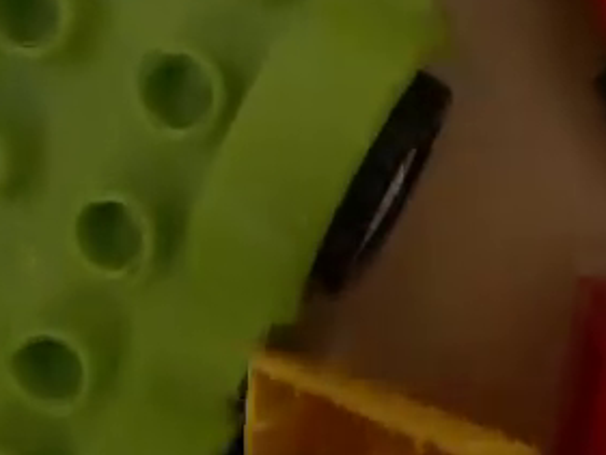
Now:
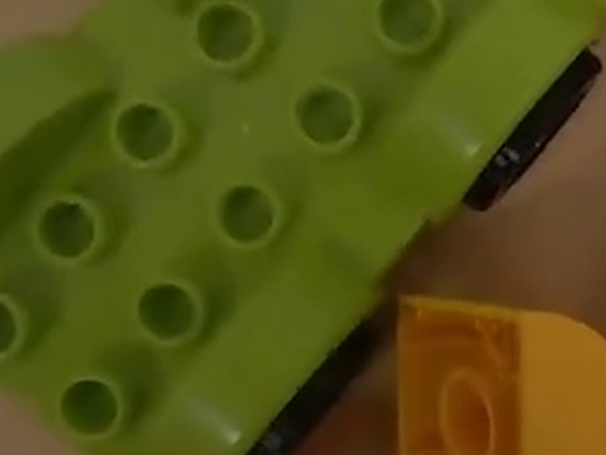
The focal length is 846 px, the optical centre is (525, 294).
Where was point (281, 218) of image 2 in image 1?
[91, 368]
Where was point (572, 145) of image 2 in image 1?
[443, 179]
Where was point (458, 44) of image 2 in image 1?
[238, 134]
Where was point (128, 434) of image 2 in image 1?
out of view
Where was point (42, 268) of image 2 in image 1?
out of view
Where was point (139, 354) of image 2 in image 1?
out of view
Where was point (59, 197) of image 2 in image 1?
out of view
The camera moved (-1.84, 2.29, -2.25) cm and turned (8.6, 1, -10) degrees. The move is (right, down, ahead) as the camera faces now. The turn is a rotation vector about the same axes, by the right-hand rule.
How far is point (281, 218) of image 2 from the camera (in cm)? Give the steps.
Same point in image 1: (91, 368)
Lens distortion: small
With the camera's turn undone = (91, 368) rotated by (-8.6, -1, 10) degrees = (47, 418)
Shift in x = 47 − 281 = -234 px
Pixels from centre = 47 − 525 = -478 px
Depth = (focal length × move right − pixels from centre × move ahead) ÷ shift = (846 × (-1.84) − (-478) × (-2.25)) ÷ (-234) = (-1556.64 − 1075.5) ÷ (-234) = -2632.14 ÷ (-234) = 11.2 cm
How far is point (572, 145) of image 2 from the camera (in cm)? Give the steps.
Same point in image 1: (443, 179)
Lens distortion: small
With the camera's turn undone = (443, 179) rotated by (-8.6, -1, 10) degrees = (439, 292)
Shift in y = 292 − 145 = 147 px
Pixels from centre = 292 − 294 = -2 px
Depth = (focal length × move down − pixels from centre × move ahead) ÷ shift = (846 × 2.29 − (-2) × (-2.25)) ÷ 147 = (1937.34 − 4.5) ÷ 147 = 1932.84 ÷ 147 = 13.1 cm
